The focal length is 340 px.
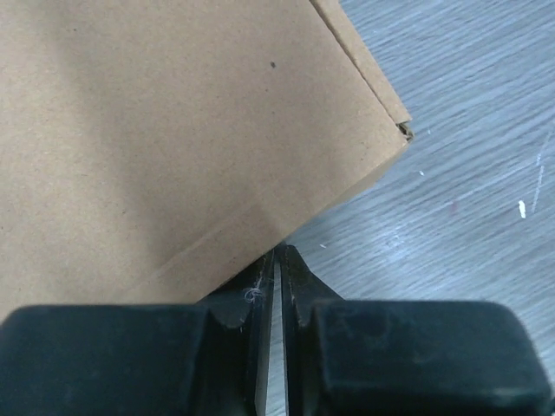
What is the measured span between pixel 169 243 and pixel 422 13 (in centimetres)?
14.6

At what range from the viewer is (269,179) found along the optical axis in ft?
0.35

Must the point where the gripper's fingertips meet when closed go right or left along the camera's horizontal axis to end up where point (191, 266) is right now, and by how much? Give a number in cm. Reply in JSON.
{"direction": "left", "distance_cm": 2.4}

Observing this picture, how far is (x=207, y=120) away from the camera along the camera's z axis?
10.8cm

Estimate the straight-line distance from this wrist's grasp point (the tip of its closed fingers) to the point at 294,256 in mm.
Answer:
28

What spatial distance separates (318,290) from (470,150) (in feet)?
0.37

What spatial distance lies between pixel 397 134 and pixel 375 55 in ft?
0.21

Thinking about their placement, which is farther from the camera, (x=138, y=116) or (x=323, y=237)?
(x=323, y=237)

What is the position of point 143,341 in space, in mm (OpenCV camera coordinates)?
(-13, 13, 33)

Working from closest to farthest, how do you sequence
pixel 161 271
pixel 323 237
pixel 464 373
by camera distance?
pixel 464 373
pixel 161 271
pixel 323 237

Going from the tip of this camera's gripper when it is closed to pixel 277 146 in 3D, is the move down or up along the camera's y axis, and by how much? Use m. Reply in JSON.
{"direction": "up", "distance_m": 0.037}

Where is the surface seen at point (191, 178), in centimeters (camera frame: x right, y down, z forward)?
(-2.7, -1.0, 10.7)

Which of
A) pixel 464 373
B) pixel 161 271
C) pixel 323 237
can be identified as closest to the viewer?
pixel 464 373

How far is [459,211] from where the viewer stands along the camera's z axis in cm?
15.8

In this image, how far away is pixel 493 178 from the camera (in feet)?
0.52

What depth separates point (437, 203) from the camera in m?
0.16

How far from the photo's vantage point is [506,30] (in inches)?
6.08

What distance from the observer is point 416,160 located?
0.15 meters

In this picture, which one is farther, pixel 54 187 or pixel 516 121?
pixel 516 121

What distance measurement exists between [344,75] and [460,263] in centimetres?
10.8

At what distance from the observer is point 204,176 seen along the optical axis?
0.350ft

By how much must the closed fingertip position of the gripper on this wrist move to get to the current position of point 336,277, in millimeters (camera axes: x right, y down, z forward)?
(29, 14, 5)

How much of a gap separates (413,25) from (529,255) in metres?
0.12

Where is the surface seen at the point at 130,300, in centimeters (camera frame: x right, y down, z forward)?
(-4.5, 2.8, 10.4)

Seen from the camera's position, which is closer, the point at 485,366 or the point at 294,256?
the point at 485,366

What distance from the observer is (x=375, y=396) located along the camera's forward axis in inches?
1.17

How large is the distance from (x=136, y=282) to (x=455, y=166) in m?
0.14
